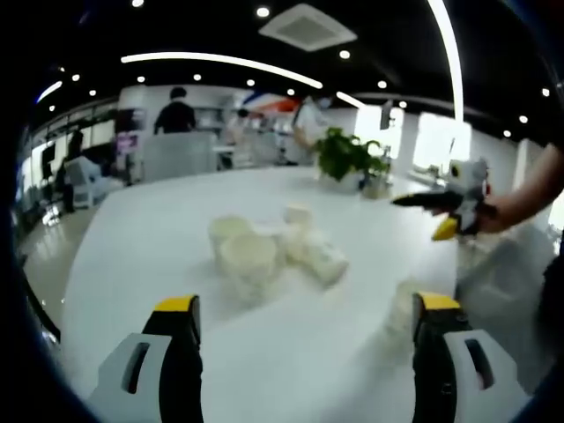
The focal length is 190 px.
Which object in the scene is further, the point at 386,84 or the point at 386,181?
the point at 386,84

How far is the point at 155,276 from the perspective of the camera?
0.799 feet

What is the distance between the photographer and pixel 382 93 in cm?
397.6

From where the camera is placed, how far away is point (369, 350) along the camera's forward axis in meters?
0.184

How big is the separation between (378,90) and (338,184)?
4967 millimetres

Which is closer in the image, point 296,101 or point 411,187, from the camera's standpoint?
point 411,187

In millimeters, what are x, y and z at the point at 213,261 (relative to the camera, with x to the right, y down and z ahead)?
(-164, 83, 316)

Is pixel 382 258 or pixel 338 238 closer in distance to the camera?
pixel 382 258

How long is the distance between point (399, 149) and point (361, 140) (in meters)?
4.994

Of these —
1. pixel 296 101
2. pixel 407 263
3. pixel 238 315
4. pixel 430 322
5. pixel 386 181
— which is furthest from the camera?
pixel 296 101

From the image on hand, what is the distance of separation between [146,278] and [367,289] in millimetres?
390

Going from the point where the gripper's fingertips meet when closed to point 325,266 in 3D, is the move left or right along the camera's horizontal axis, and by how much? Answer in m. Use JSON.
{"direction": "right", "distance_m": 0.039}

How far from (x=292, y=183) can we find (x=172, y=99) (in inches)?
81.18

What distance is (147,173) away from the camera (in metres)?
0.736

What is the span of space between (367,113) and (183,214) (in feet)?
19.999

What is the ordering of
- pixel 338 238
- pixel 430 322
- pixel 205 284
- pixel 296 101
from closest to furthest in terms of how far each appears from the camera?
pixel 430 322
pixel 205 284
pixel 338 238
pixel 296 101

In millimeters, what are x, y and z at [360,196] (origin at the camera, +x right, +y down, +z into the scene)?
(278, -97, 856)

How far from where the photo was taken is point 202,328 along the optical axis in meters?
0.187

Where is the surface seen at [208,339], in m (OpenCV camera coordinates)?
(-0.115, 0.151, 0.174)

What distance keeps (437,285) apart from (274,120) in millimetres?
5833

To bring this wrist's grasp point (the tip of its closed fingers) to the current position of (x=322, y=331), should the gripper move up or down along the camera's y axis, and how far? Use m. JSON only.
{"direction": "down", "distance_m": 0.100}

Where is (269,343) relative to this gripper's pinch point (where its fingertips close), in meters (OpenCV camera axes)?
(-0.037, 0.103, 0.064)

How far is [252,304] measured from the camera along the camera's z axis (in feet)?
0.800

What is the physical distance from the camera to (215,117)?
413.6cm

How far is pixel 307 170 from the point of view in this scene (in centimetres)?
133.5

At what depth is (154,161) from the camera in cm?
75.6

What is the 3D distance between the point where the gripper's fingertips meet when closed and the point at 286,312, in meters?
0.143
